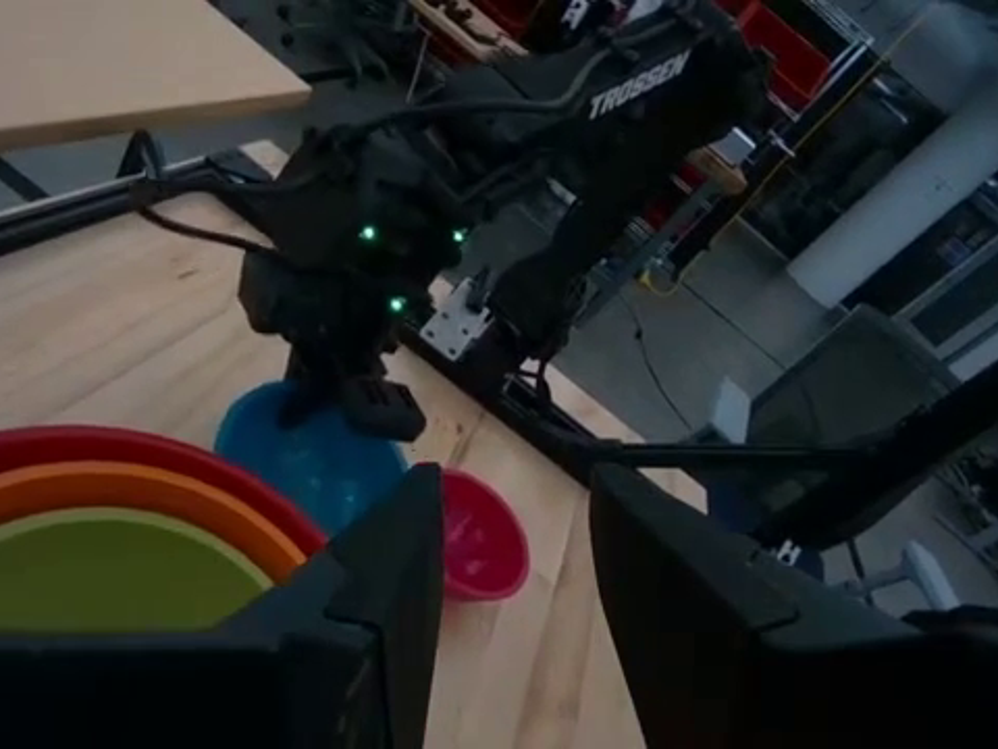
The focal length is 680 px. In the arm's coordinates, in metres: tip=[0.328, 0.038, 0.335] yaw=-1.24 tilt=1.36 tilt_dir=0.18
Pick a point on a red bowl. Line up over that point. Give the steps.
Red bowl: pixel (48, 450)
Going straight down, the gripper lands: below the picture
Offset right in the picture ~ -0.099 m
Offset up in the picture ~ 0.162 m
Picture right, in the arm's axes = (cos(yaw), sin(yaw)) = (cos(-1.24), sin(-1.24)) = (0.325, -0.946)
Picture up, in the arm's axes = (-sin(yaw), cos(yaw)) = (0.946, 0.325)
Move = offset right * picture right + offset up * picture up = -0.099 * (0.325, -0.946) + 0.162 * (0.946, 0.325) = (0.121, 0.146) m
New position = tip + move = (0.328, 0.038) + (0.121, 0.146) = (0.449, 0.184) m
Length of the move = sqrt(0.121**2 + 0.146**2) = 0.190 m
Lined up before moving (within 0.02 m)? 0.190 >= 0.02, so no
